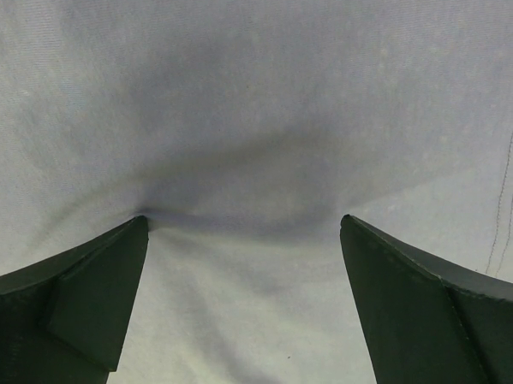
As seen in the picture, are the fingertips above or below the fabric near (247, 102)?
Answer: below
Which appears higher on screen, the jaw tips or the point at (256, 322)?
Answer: the jaw tips
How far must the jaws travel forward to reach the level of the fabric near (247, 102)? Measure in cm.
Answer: ~2.4cm
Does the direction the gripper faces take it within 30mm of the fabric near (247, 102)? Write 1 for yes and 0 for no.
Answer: 0
